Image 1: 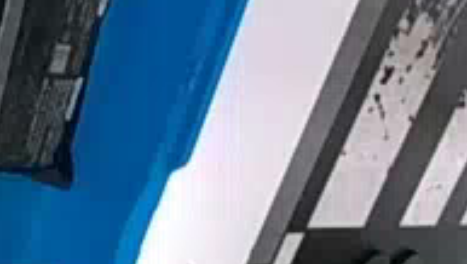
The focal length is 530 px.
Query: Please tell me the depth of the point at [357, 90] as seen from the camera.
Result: approximately 180.0cm
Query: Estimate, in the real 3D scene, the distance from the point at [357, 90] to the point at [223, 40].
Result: approximately 161.2cm
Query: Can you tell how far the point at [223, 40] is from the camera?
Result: approximately 25.1cm
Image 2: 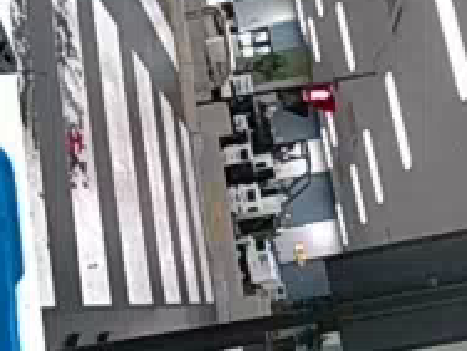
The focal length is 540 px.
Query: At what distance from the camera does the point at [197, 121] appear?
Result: approximately 734.4cm
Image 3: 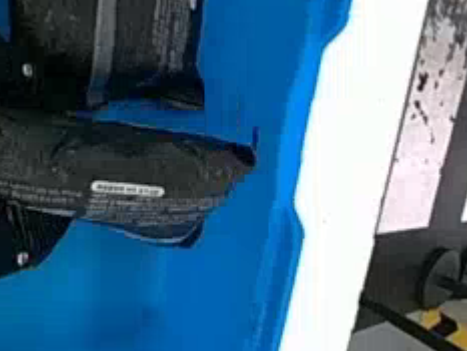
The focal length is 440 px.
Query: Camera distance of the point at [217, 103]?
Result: approximately 21.0cm
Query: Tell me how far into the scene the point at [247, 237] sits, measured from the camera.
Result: approximately 20.4cm
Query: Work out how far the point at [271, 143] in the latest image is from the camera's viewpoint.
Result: approximately 19.0cm
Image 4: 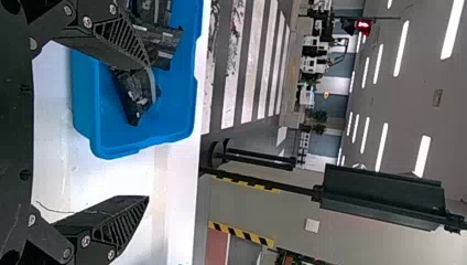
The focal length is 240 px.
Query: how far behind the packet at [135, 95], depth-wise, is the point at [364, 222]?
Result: approximately 187.3cm
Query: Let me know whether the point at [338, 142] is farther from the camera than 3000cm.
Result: nope
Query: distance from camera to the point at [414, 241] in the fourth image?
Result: approximately 211.7cm
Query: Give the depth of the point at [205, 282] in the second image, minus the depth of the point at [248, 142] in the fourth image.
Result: 218.2cm
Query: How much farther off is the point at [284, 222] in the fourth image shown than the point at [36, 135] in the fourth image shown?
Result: approximately 224.6cm
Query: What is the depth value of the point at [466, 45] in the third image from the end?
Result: approximately 446.5cm
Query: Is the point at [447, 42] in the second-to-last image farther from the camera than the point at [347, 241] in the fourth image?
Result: nope
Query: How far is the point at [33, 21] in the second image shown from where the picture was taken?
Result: approximately 274.7cm
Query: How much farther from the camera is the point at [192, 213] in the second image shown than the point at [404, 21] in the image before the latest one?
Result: 590.3cm
